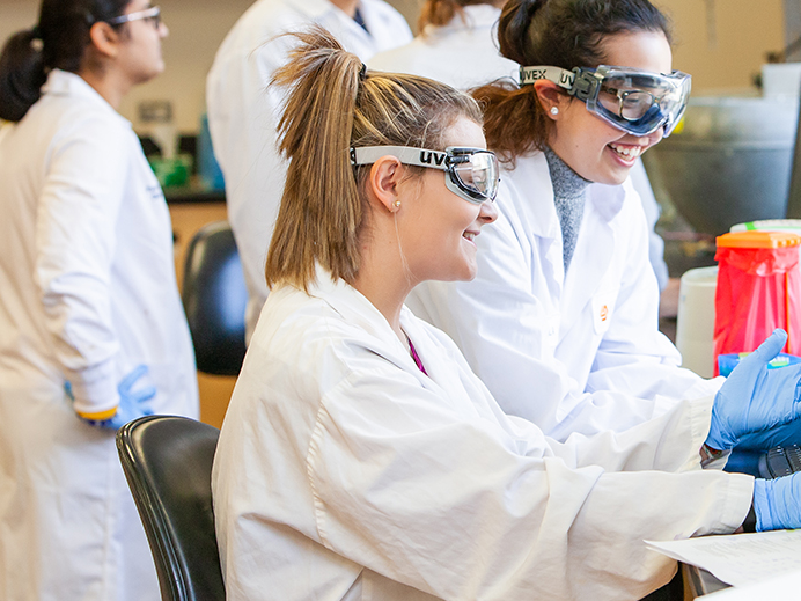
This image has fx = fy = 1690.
> Determine the distance from the blue nitrile glove at [771, 391] to the red biohazard bag at [759, 294].
about 0.39 metres
> Depth of the red biohazard bag at [759, 294] from the viewer?
about 2.39 metres
> What is the depth value of the blue nitrile glove at [771, 391]?
about 2.03 metres
